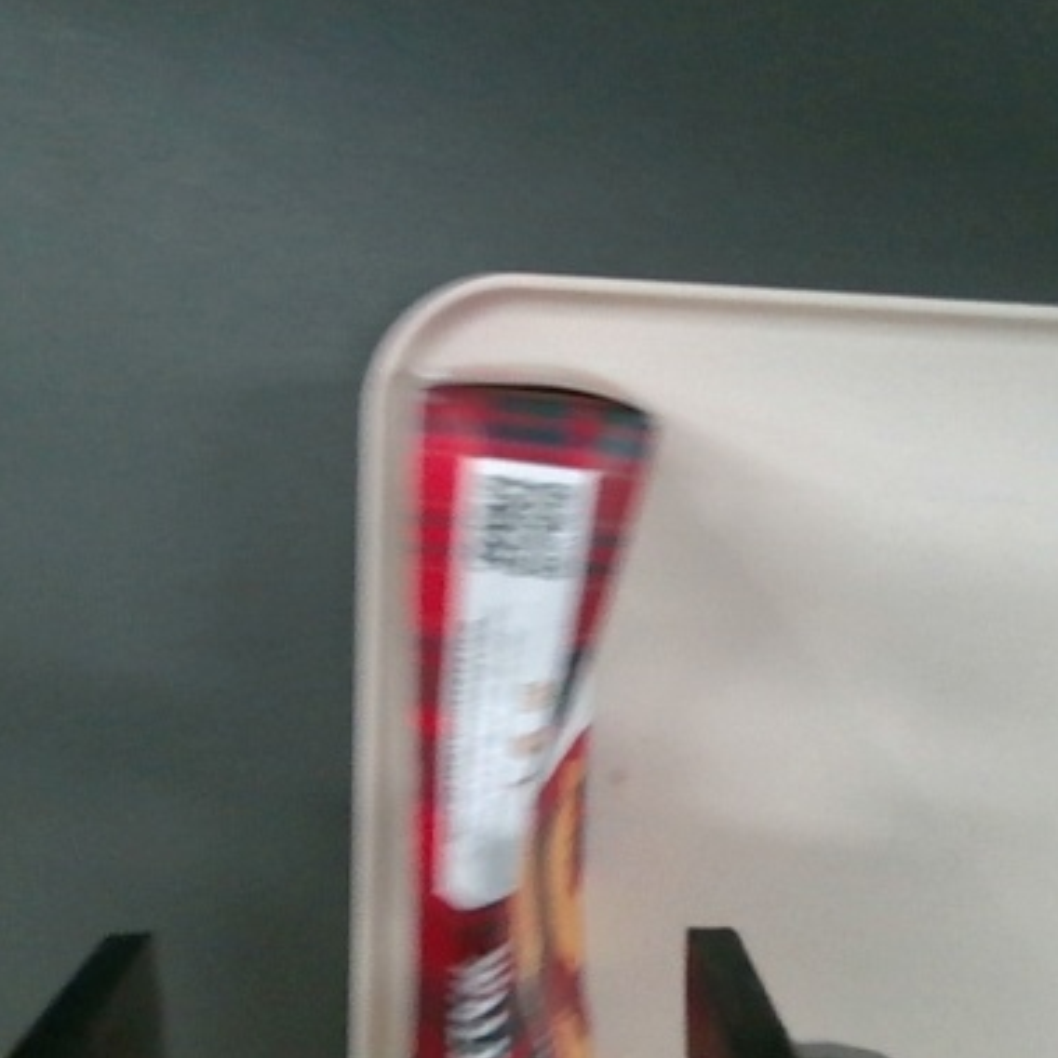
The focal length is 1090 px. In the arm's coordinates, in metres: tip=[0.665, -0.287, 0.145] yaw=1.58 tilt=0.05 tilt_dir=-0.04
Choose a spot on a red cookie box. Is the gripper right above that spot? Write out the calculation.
Red cookie box: pixel (509, 841)
Spot straight below the gripper: (421, 892)
Error right in the image ≈ 0.015 m
Error up in the image ≈ 0.010 m
Image right, in the arm's axes = (cos(yaw), sin(yaw)) = (cos(1.58), sin(1.58)) = (-0.009, 1.000)
Image up, in the arm's axes = (-sin(yaw), cos(yaw)) = (-1.000, -0.009)
Move = error right * image right + error up * image up = 0.015 * (-0.009, 1.000) + 0.010 * (-1.000, -0.009) = (-0.010, 0.015) m
New position = tip + move = (0.665, -0.287) + (-0.010, 0.015) = (0.655, -0.272) m
Length of the move = sqrt((-0.010)^2 + 0.015^2) = 0.018 m
Lined up (within 0.02 m)? 0.018 < 0.02, so yes
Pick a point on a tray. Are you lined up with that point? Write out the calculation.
Tray: pixel (986, 732)
Spot straight below the gripper: (421, 892)
Error right in the image ≈ 0.144 m
Error up in the image ≈ -0.010 m, after correcting for the viewing angle (in raw pixels, the point is above the landing spot)
Image right, in the arm's axes = (cos(yaw), sin(yaw)) = (cos(1.58), sin(1.58)) = (-0.009, 1.000)
Image up, in the arm's axes = (-sin(yaw), cos(yaw)) = (-1.000, -0.009)
Move = error right * image right + error up * image up = 0.144 * (-0.009, 1.000) + (-0.010) * (-1.000, -0.009) = (0.009, 0.144) m
New position = tip + move = (0.665, -0.287) + (0.009, 0.144) = (0.674, -0.143) m
Length of the move = sqrt(0.009^2 + 0.144^2) = 0.144 m
Lined up (within 0.02 m)? 0.144 >= 0.02, so no
